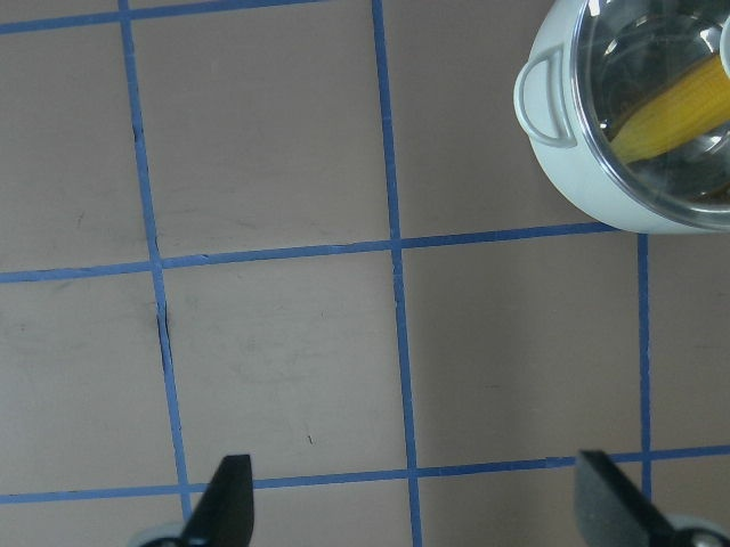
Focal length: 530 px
Answer this for the image: the point at column 532, row 267 closer to the camera than the pot located at column 593, row 195?
Options: Yes | No
-> No
Please tell me the depth of the point at column 329, row 220 as seen from the camera.
Options: 0.518 metres | 0.323 metres | 0.202 metres | 0.126 metres
-> 0.518 metres
Under 0.8 metres from the camera, the point at column 251, row 96?
Options: No | Yes
-> Yes
Tell me the distance from the viewpoint to the point at column 395, row 251.
Options: 0.876 metres | 0.520 metres
-> 0.520 metres
What's the distance between the pot located at column 593, row 195 and the point at column 532, row 267?
Options: 0.075 metres | 0.111 metres | 0.163 metres
-> 0.111 metres
